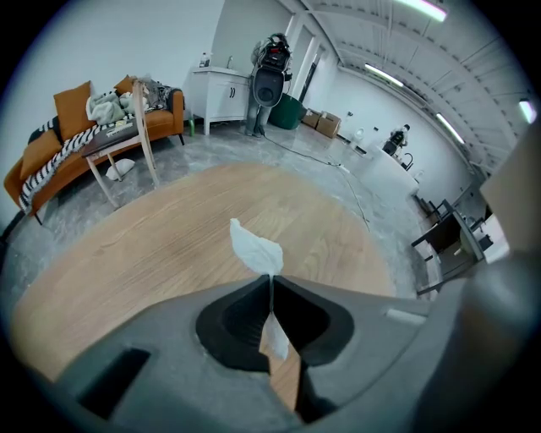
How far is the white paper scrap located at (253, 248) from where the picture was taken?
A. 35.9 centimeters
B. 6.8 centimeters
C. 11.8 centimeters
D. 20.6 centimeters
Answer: C
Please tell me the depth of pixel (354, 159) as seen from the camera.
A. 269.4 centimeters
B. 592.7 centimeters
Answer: A
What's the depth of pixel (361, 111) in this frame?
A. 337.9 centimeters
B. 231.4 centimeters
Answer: A
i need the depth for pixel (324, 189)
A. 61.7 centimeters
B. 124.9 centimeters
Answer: B
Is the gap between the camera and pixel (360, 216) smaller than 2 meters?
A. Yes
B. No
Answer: A
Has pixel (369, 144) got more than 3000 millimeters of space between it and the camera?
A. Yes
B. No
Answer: A
